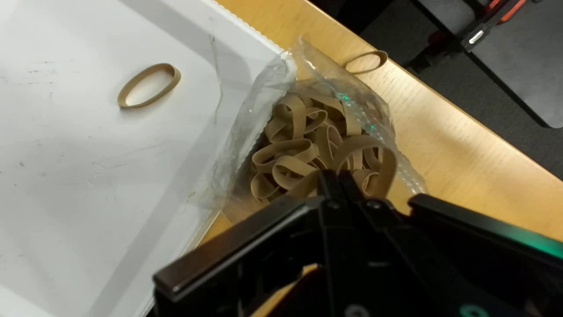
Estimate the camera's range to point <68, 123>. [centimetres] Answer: Close to 27.6 centimetres.
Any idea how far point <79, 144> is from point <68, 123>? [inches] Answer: 0.8 inches
